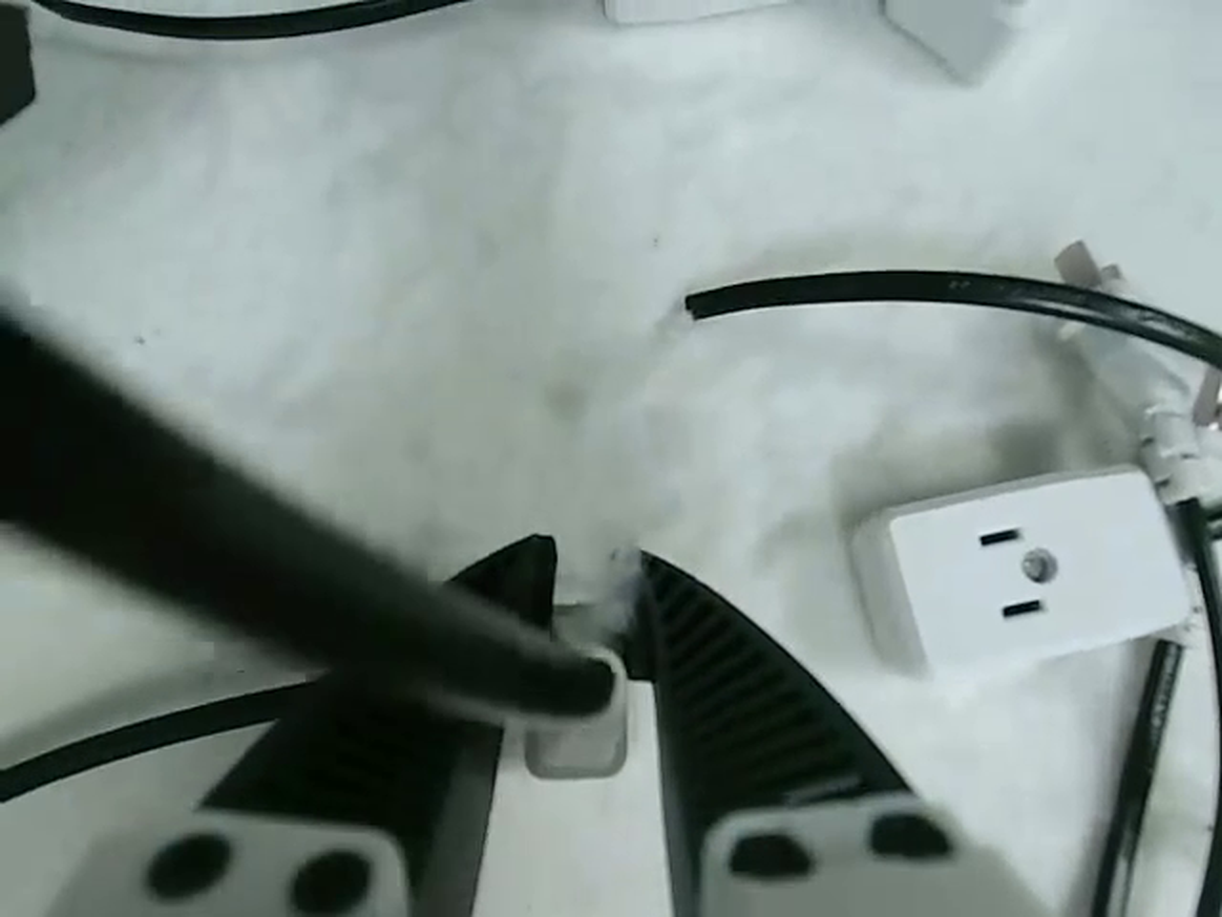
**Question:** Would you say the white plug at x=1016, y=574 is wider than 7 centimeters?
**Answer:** No.

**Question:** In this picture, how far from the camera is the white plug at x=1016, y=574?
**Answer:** Approximately 14 centimeters.

